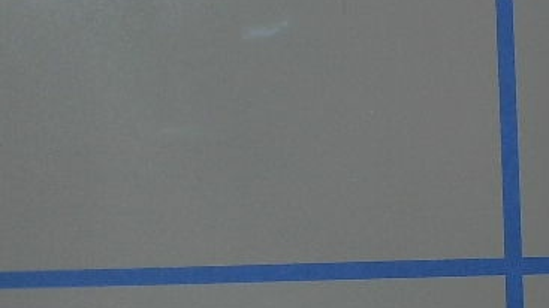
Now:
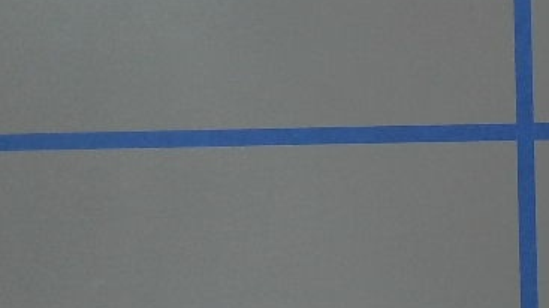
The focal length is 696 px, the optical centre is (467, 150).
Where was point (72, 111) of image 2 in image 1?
[54, 248]
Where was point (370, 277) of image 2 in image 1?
out of view
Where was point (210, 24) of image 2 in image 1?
[193, 158]
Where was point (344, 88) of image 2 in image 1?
[330, 223]
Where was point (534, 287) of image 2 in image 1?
out of view
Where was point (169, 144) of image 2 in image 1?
[154, 281]
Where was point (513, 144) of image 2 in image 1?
[502, 278]
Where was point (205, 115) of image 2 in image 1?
[190, 252]
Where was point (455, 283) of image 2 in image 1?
out of view
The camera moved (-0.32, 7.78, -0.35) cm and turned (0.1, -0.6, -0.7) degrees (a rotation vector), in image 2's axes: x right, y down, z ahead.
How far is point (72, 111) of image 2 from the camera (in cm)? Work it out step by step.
Match in image 1: (54, 248)
Lens distortion: small
With the camera's turn undone = (54, 248) rotated by (-0.1, 0.6, 0.7) degrees = (63, 244)
Disparity in y = 244 - 111 = 133 px
Pixels from centre = 244 - 150 = 94 px
Depth = (focal length · move down - pixels from centre · move ahead) / disparity = (696 · 7.78 - 94 · (-0.35)) / 133 = (5414.88 - (-32.9)) / 133 = 5447.78 / 133 = 41.0 cm
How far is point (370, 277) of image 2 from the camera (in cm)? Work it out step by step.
Match in image 1: out of view, so can't triangulate
Estimated depth ≈ 40.0 cm
